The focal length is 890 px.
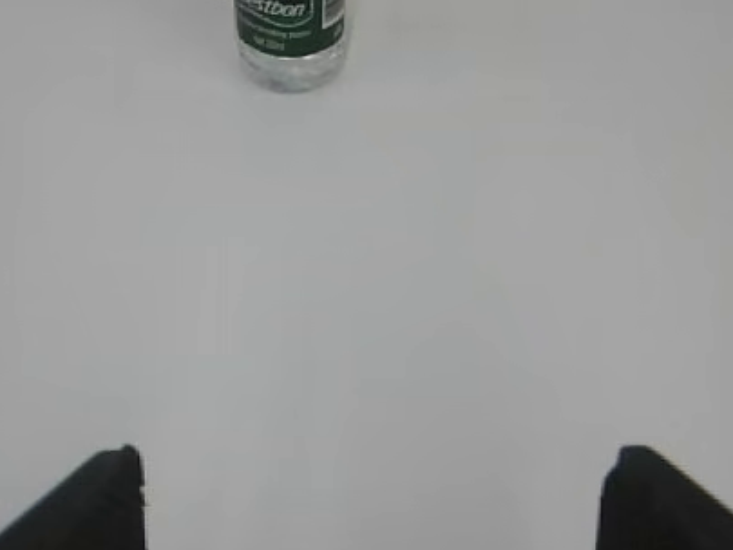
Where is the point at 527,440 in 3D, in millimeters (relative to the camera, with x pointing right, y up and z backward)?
(67, -69, -366)

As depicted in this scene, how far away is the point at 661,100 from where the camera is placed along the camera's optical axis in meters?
0.49

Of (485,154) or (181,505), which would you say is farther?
(485,154)

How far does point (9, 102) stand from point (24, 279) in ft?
0.39

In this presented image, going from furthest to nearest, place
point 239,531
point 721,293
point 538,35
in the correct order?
point 538,35 → point 721,293 → point 239,531

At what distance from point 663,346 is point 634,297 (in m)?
0.03

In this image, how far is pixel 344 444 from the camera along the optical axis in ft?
1.18

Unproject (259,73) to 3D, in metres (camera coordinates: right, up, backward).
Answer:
(-0.056, 0.107, -0.473)

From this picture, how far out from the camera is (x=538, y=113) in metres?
0.48

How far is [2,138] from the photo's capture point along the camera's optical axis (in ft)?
1.49

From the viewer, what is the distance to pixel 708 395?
15.03 inches

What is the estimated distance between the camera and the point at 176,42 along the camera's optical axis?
506 mm

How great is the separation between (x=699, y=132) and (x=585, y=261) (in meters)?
0.12

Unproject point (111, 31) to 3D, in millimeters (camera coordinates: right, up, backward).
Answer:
(-144, 137, -508)

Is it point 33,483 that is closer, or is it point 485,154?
point 33,483

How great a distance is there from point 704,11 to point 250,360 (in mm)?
359

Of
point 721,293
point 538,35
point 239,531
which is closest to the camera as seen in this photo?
point 239,531

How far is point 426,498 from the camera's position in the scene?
0.35m

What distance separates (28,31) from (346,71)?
17.9 centimetres

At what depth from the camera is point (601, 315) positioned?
0.41 metres

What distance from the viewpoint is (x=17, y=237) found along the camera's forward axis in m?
0.42

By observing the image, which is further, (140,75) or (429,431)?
(140,75)

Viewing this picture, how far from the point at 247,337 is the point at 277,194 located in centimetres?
8.6
